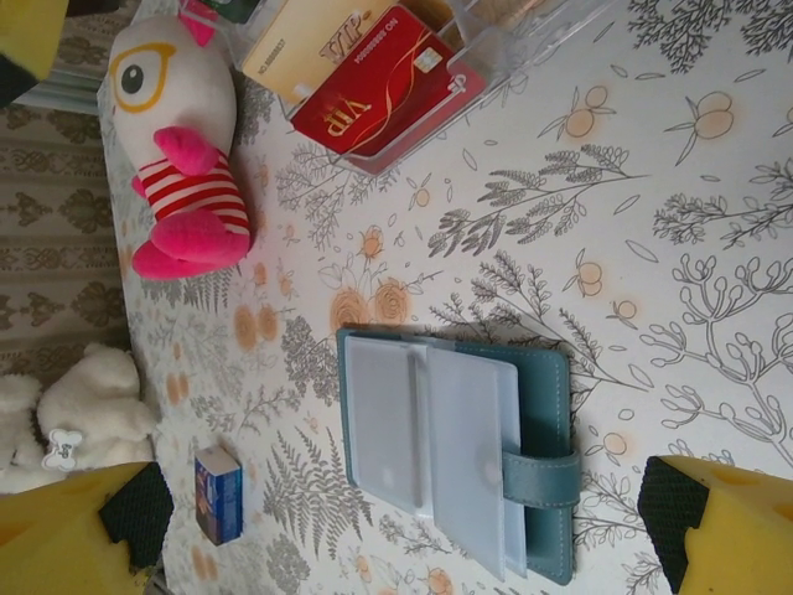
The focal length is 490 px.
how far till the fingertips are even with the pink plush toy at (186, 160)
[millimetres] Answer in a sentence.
Depth-wise, along the approach, the pink plush toy at (186, 160) lies in front of the fingers by 274 millimetres.
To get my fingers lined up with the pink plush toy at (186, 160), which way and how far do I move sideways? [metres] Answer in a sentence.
Relative to the jaws, the side-to-side position of the pink plush toy at (186, 160) is 0.147 metres left.
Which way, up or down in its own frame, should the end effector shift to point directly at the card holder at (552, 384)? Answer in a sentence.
To aim directly at the card holder at (552, 384), the end effector must shift, in its own frame, down.
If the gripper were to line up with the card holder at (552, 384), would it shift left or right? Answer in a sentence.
Measured against the claw, the card holder at (552, 384) lies right.
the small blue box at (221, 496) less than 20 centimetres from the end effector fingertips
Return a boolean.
False
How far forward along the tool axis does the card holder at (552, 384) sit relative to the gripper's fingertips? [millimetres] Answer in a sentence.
Projected onto the approach axis, the distance from the fingertips to the card holder at (552, 384) comes to 100 millimetres.
